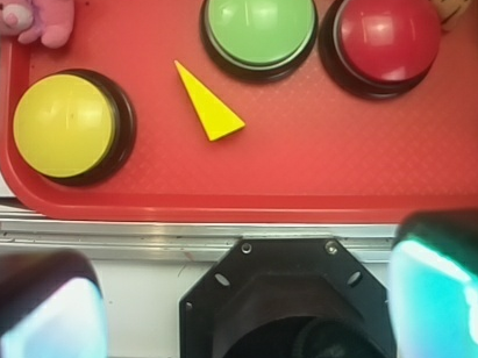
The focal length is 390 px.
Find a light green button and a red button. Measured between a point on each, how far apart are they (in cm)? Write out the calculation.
Light green button: at (259, 16), depth ≈ 25.7 cm
Red button: at (386, 31), depth ≈ 25.6 cm
Offset across the image ≈ 8.6 cm
Depth offset = 25.7 − 25.6 = 0.1 cm
Distance = √(offset across the image² + depth offset²) = √(8.6² + 0.1²) = 8.6 cm
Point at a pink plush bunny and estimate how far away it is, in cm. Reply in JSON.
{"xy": [20, 8], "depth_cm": 24.9}
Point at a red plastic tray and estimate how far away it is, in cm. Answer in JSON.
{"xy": [363, 178], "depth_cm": 28.6}
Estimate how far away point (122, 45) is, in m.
0.287
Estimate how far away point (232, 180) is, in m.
0.286
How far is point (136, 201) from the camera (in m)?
0.280
